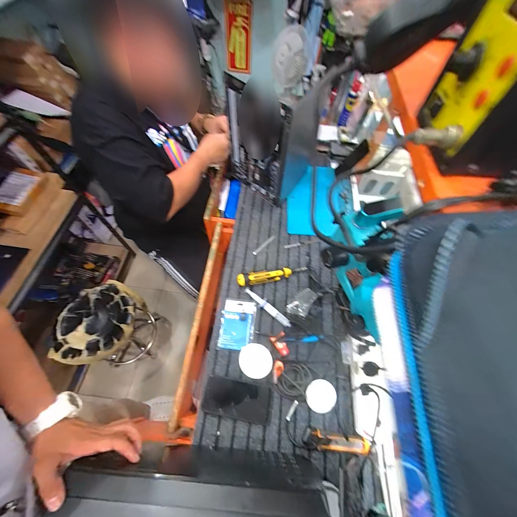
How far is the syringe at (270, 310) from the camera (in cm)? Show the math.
Edge pixels: (244, 289), (290, 326)
Physical size across the line of sight ≈ 16.9 cm
Size in pixels = √((290 − 244)² + (326 − 289)²) = 59 px
Focal length ≈ 220 px
Depth = focal length × physical size ÷ size in pixels = 220 × 16.9 ÷ 59 = 63.0 cm
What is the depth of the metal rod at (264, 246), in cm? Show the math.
Edge pixels: (253, 254), (274, 236)
Physical size across the line of sight ≈ 9.4 cm
Size in pixels = √((274 − 253)² + (254 − 236)²) = 28 px
Depth = focal length × physical size ÷ size in pixels = 220 × 9.4 ÷ 28 = 73.9 cm
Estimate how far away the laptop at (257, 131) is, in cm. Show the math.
Edge pixels: (225, 73), (276, 204)
Physical size across the line of sight ≈ 44.7 cm
Size in pixels = √((276 − 225)² + (204 − 73)²) = 141 px
Depth = focal length × physical size ÷ size in pixels = 220 × 44.7 ÷ 141 = 69.7 cm
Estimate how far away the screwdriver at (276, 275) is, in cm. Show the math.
Edge pixels: (236, 279), (307, 270)
Physical size across the line of sight ≈ 21.6 cm
Size in pixels = √((307 − 236)² + (279 − 270)²) = 72 px
Depth = focal length × physical size ÷ size in pixels = 220 × 21.6 ÷ 72 = 66.0 cm
